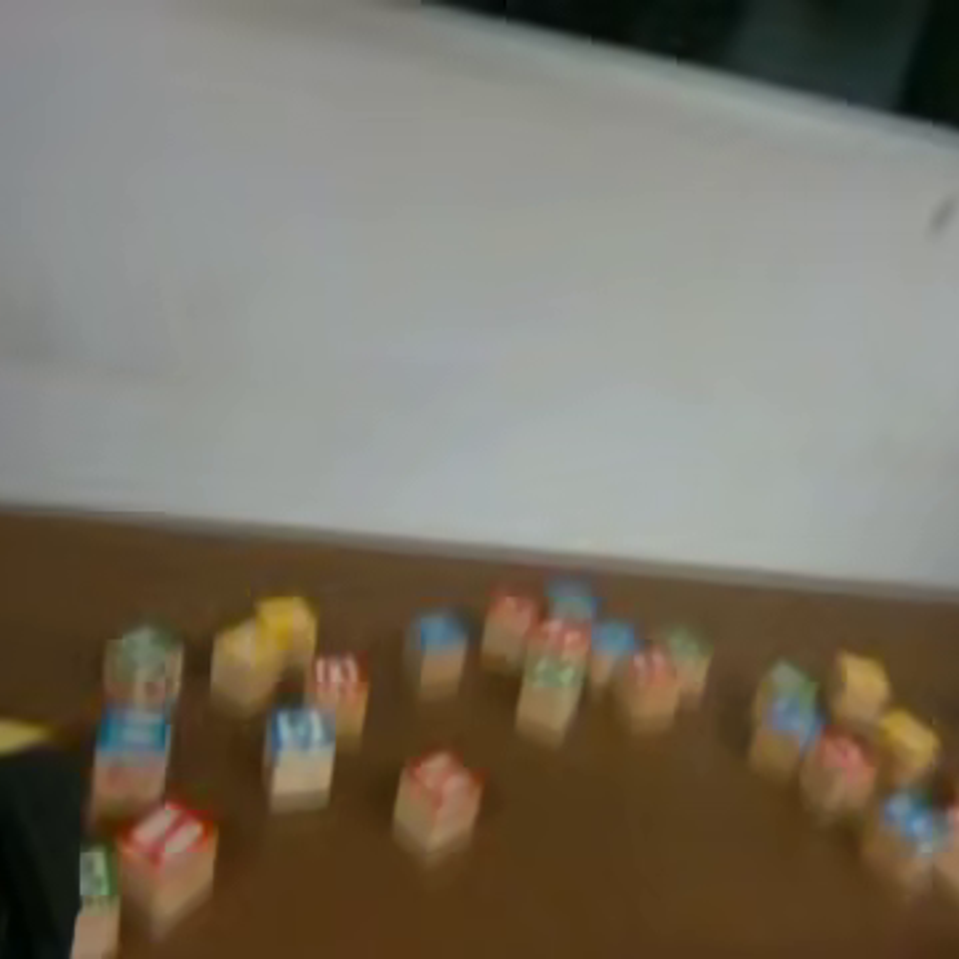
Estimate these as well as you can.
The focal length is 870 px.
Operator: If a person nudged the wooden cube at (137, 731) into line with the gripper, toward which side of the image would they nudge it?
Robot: right
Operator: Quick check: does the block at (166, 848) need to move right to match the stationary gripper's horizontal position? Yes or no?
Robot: Yes.
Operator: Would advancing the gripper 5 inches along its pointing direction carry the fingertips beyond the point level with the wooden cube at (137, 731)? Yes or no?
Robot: No.
